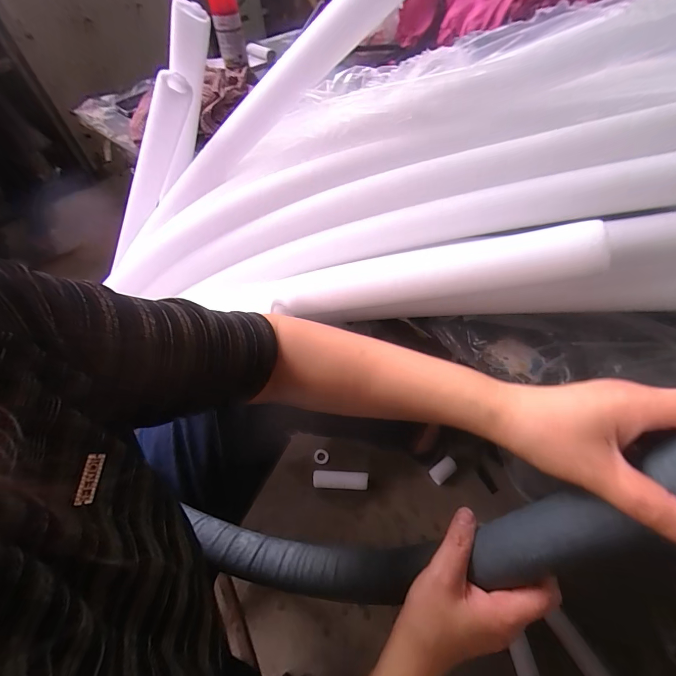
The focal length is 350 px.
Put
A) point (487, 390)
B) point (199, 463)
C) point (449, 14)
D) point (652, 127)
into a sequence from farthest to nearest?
point (449, 14) → point (199, 463) → point (652, 127) → point (487, 390)

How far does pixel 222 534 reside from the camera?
38.3cm

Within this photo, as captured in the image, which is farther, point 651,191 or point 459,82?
point 459,82

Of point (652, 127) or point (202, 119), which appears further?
point (202, 119)

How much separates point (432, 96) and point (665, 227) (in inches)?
9.79

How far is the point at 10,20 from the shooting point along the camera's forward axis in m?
1.559

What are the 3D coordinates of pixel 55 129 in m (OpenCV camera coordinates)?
(-1.540, -1.140, 1.913)

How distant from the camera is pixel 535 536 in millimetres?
243

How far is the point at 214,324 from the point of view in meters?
0.276

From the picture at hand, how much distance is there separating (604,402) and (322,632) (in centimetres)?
89.3

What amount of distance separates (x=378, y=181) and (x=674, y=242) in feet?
0.896

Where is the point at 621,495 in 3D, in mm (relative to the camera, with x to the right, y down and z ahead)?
(157, 87, 195)

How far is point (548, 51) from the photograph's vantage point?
31.2 cm

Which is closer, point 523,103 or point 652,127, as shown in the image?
point 652,127

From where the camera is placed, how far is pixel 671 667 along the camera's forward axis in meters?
0.745

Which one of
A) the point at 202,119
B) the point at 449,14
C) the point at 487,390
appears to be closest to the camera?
the point at 487,390

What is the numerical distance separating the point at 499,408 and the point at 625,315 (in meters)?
0.259

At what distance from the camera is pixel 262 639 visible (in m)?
0.776

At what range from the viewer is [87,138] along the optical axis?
1.963 meters

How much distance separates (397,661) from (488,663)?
699mm

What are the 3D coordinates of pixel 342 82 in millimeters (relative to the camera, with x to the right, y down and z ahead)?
(6, -312, 429)

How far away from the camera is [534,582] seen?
0.848ft

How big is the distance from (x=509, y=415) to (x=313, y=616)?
856mm
